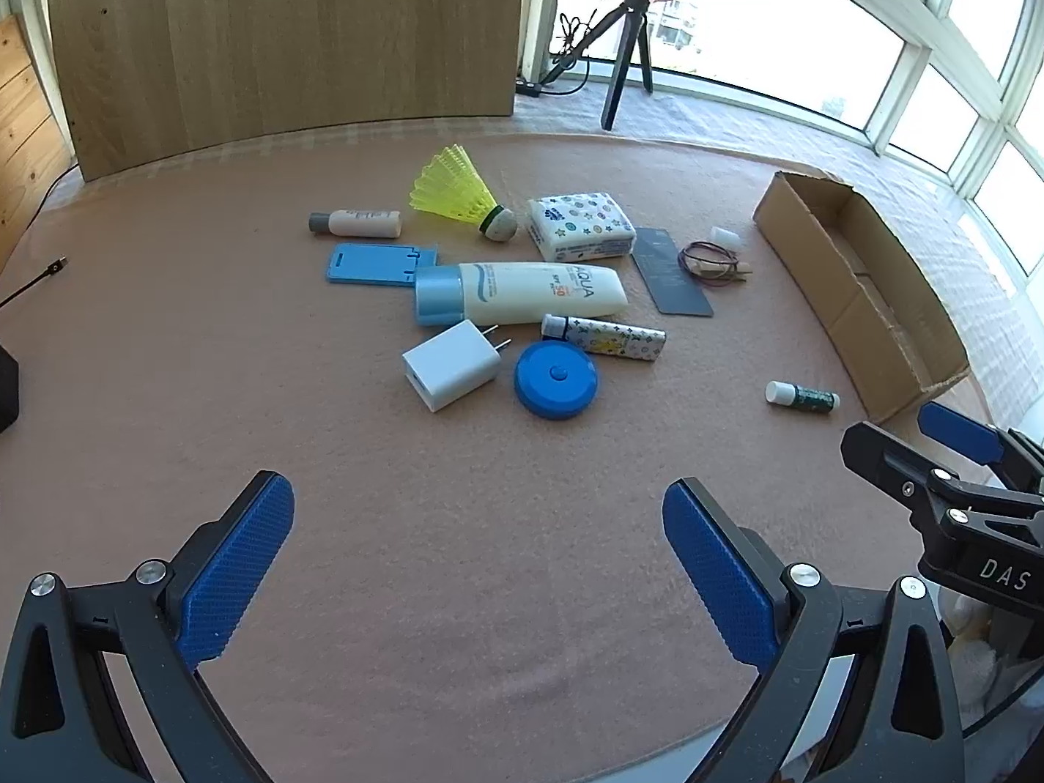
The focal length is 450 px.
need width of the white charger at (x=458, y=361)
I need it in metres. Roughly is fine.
about 0.05 metres
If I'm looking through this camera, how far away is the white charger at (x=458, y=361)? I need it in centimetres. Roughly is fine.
about 25 centimetres
